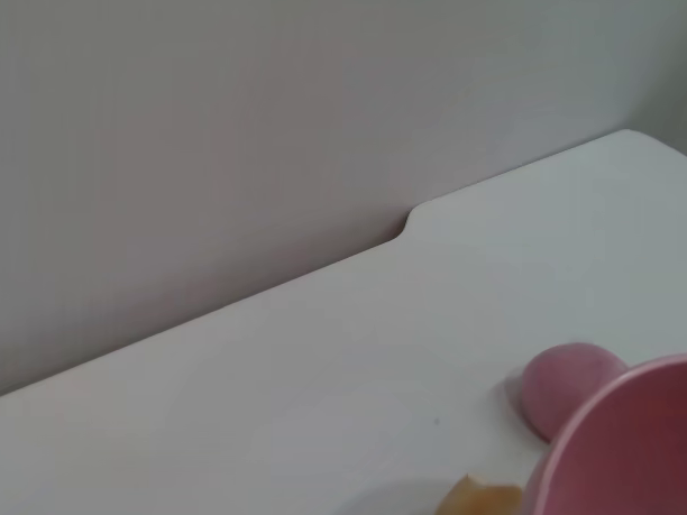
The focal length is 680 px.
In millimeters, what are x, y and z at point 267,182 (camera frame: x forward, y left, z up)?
(421, 47, 47)

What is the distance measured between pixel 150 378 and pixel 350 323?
0.129m

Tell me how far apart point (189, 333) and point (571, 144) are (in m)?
0.479

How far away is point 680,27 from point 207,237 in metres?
0.583

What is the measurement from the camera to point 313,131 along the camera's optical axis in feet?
1.386

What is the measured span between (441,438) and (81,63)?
10.24 inches

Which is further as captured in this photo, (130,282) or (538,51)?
(538,51)

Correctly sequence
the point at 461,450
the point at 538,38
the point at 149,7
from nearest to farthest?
the point at 149,7, the point at 461,450, the point at 538,38

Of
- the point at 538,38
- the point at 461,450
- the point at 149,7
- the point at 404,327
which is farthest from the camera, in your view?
the point at 538,38

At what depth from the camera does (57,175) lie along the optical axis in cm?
31.8

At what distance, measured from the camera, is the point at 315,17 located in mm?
369

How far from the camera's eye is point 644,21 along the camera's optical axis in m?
0.660

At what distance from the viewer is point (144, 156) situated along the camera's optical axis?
0.345 meters

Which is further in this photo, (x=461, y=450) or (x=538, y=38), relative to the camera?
(x=538, y=38)

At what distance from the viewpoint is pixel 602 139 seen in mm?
748

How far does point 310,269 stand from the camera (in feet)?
1.678

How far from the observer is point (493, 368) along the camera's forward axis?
1.410 ft

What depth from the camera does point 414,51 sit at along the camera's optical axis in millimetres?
444

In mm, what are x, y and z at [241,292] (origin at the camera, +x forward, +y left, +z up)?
(469, 70, -24)

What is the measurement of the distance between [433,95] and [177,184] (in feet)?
0.685

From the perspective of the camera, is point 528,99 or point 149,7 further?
point 528,99

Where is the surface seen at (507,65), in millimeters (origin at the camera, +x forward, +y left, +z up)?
(534, -127, 149)

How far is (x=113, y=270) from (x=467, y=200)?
319 mm
